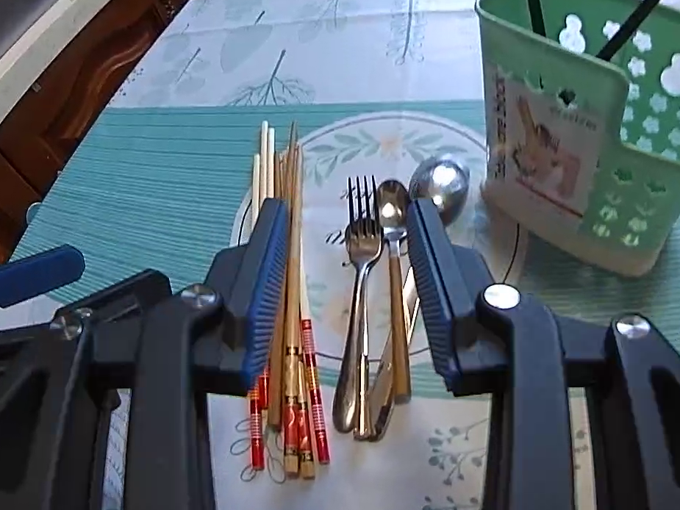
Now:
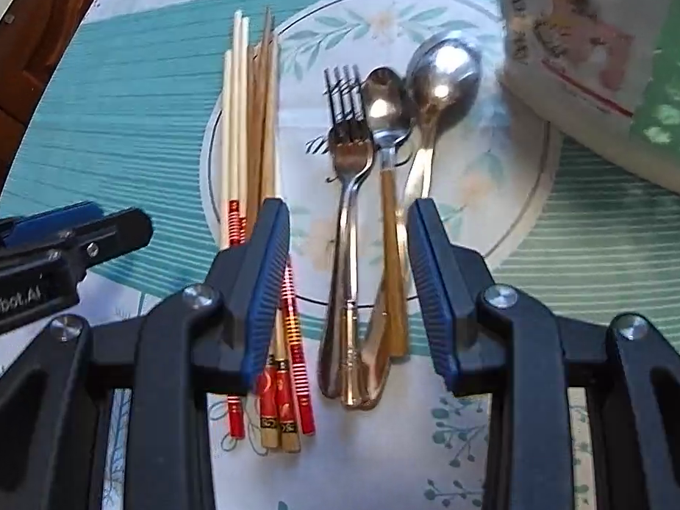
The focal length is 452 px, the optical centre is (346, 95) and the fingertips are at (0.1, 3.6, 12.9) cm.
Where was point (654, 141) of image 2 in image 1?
[599, 234]
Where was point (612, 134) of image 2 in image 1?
[566, 231]
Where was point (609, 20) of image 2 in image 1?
[564, 149]
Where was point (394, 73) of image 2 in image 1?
[401, 184]
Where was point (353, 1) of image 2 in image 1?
[365, 124]
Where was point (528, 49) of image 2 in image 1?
[506, 169]
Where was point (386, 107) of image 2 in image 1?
[394, 210]
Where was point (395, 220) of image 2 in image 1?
[401, 294]
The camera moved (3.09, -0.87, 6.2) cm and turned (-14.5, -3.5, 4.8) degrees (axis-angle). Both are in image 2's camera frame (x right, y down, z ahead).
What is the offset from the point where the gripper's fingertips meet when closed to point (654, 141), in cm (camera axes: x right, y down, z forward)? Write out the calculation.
Same point in image 1: (599, 234)
Lens distortion: too large to triangulate
Depth by eye ~ 15.1 cm
Right of the camera ~ 12.5 cm
Down from the camera ~ 1.8 cm
From the fingertips = (right, down, depth) - fingertips = (12.5, 1.8, 15.1) - (0.1, 3.6, 12.9) = (12.4, -1.8, 2.2) cm
Between the fingers? no
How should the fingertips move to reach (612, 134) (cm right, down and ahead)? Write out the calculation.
Same point in image 1: (566, 231)
Lens distortion: too large to triangulate
Depth by eye ~ 17.0 cm
Right of the camera ~ 11.4 cm
Down from the camera ~ 1.7 cm
From the fingertips = (right, down, depth) - fingertips = (11.4, 1.7, 17.0) - (0.1, 3.6, 12.9) = (11.3, -1.9, 4.1) cm
Between the fingers? no
